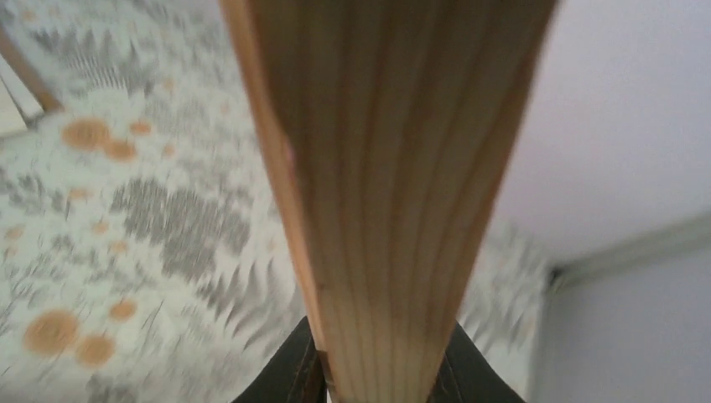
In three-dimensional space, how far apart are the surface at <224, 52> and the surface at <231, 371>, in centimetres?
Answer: 44.6 centimetres
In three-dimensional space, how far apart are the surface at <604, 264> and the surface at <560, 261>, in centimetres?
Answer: 7.2 centimetres
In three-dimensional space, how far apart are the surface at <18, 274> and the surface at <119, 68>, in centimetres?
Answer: 27.8 centimetres
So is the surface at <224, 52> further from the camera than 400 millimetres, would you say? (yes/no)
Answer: yes
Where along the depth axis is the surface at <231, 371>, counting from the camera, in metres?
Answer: 0.363 metres
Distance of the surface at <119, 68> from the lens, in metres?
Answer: 0.468 metres
